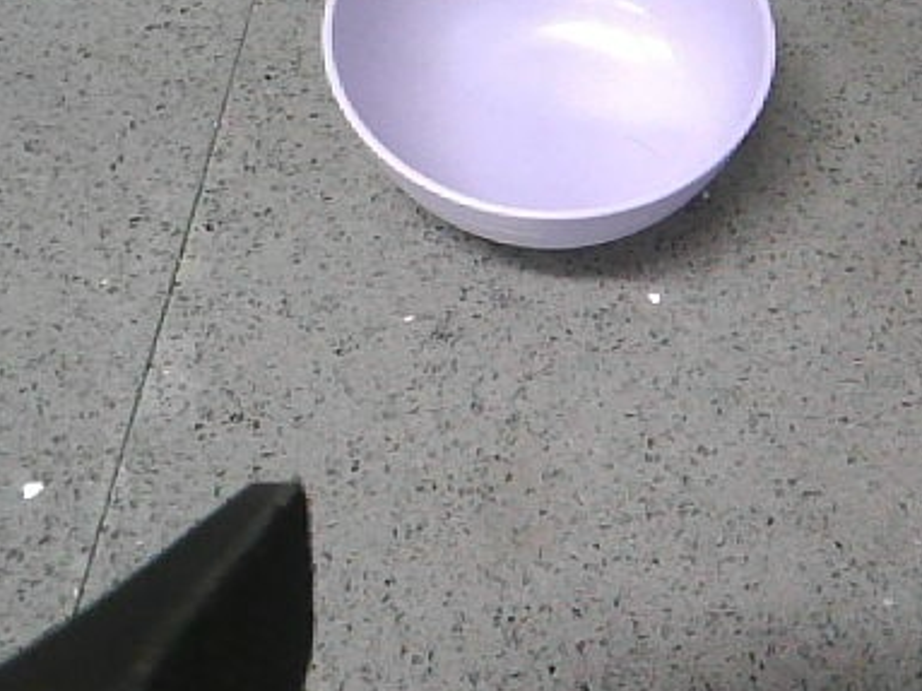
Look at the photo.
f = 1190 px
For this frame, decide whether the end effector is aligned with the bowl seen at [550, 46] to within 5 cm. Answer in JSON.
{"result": true}
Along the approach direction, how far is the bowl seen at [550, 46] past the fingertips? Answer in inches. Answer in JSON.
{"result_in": 11.8}
